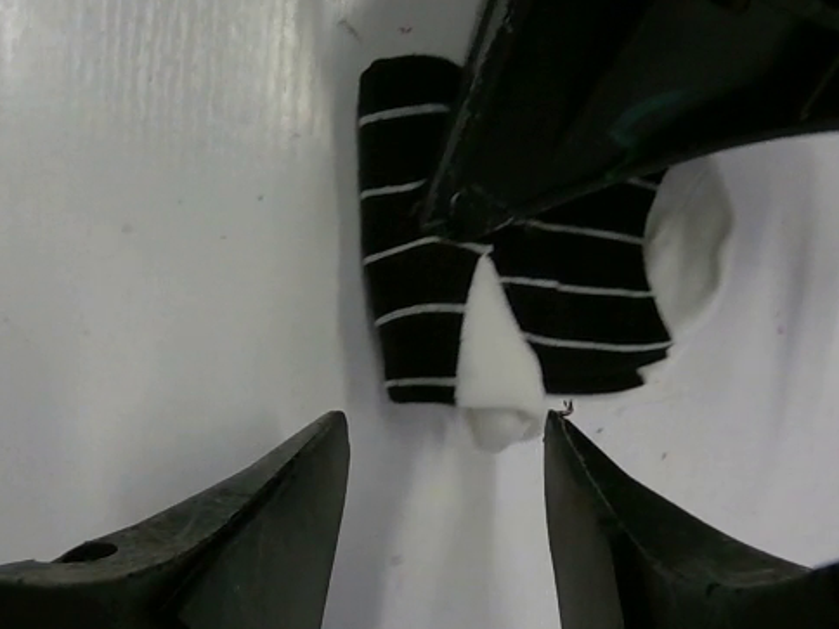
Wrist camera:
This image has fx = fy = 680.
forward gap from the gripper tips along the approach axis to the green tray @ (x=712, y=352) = Not in view
